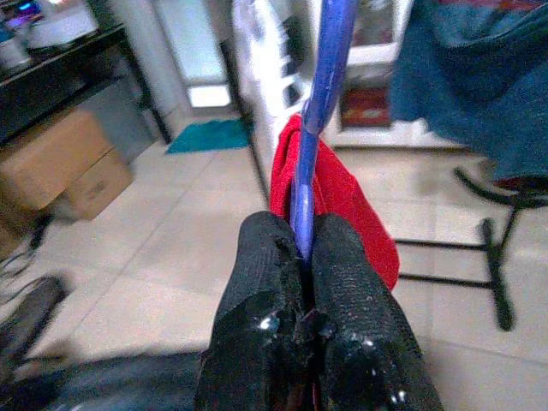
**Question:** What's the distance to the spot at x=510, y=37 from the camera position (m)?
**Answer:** 0.519 metres

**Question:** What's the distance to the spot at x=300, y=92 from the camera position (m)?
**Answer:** 0.665 metres

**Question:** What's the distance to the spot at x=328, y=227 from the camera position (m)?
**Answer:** 0.079 metres

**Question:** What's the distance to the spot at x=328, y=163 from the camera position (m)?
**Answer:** 0.125 metres

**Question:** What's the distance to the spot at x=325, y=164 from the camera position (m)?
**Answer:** 0.124 metres

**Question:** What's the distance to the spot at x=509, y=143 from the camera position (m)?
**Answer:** 0.618 metres

